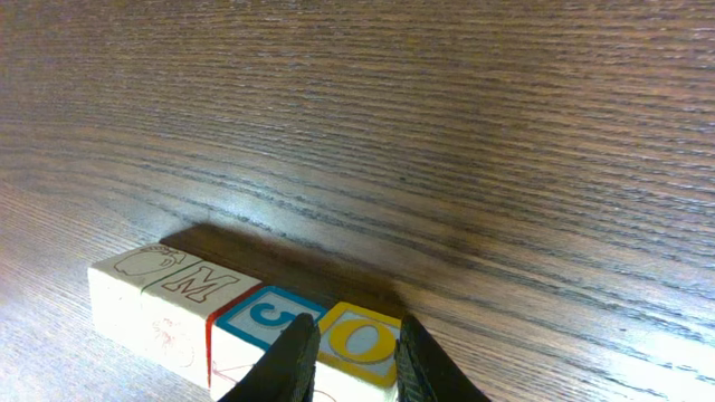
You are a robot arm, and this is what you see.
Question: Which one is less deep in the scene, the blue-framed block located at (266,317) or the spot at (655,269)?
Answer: The spot at (655,269)

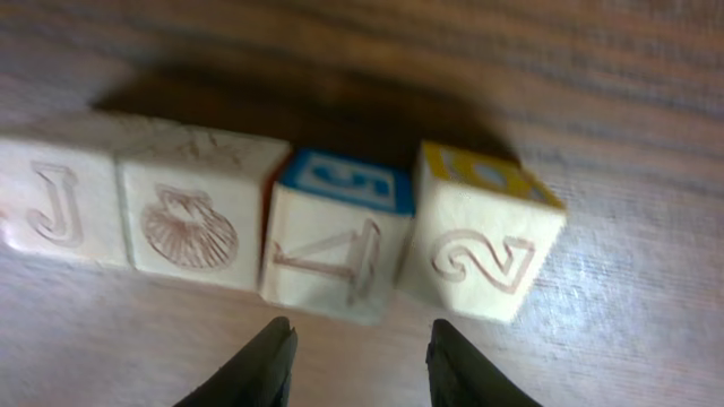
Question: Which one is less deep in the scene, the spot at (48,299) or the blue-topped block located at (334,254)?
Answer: The blue-topped block located at (334,254)

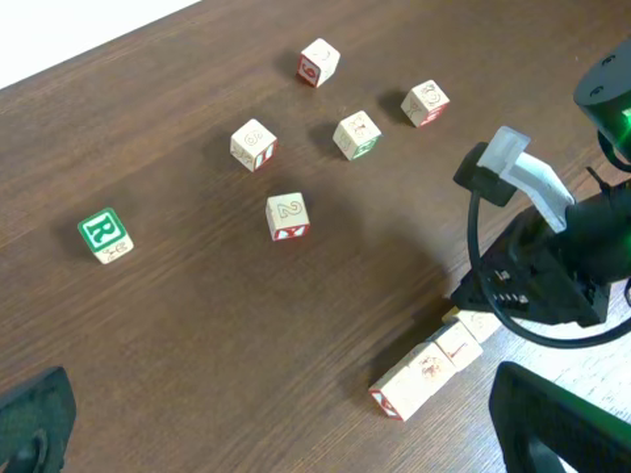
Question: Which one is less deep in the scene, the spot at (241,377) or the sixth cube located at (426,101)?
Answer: The spot at (241,377)

